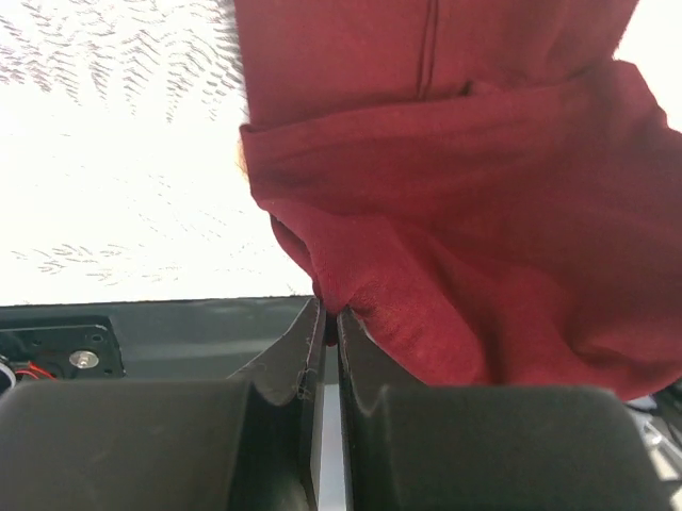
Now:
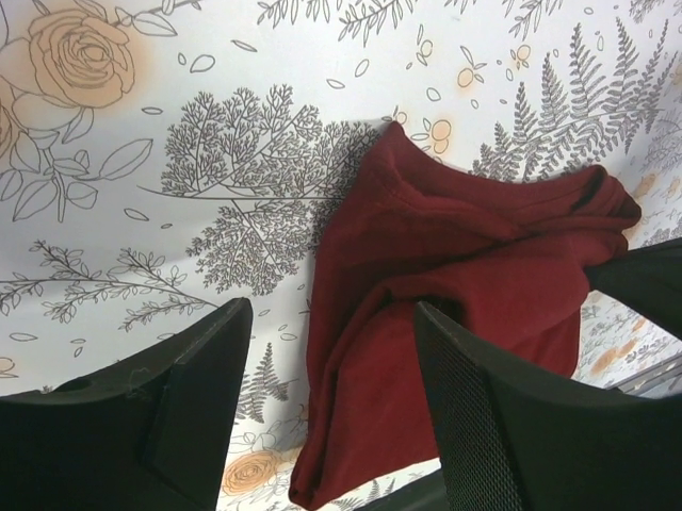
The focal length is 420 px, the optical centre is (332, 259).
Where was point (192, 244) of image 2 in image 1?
out of view
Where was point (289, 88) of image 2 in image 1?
out of view
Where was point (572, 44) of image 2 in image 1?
out of view
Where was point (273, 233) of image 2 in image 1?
out of view
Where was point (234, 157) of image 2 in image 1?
out of view
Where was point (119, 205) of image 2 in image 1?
out of view
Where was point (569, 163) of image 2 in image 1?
out of view
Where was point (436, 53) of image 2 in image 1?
out of view
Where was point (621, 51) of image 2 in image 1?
out of view
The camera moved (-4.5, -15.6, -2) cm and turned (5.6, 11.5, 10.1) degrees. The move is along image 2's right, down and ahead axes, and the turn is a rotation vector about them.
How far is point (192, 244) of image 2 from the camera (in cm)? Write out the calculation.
In image 1: out of view, so can't triangulate
Depth by eye ~ 16.3 cm
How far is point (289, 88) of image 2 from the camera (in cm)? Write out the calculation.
In image 1: out of view, so can't triangulate
Depth by eye ~ 15.0 cm
